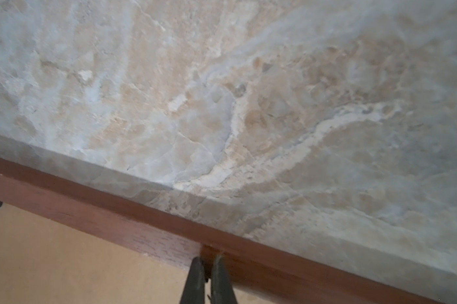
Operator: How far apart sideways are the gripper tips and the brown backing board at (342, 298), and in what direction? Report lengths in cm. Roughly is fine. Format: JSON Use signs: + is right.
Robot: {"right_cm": 5}
